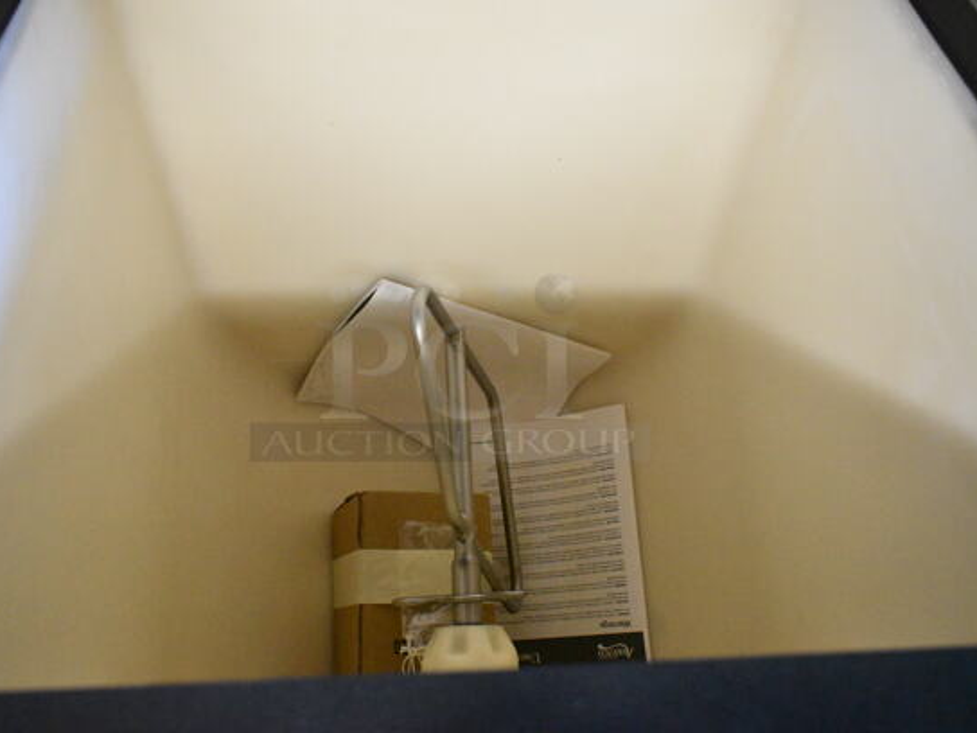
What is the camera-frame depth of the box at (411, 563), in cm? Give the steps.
Edge pixels: (396, 491), (396, 672)
True size across the line of sight ≈ 13.0 cm
Size in the image = 672 − 491 = 181 px
Focal length ≈ 910 px
Distance = focal length × true size ÷ size in the image = 910 × 13.0 ÷ 181 = 65.4 cm
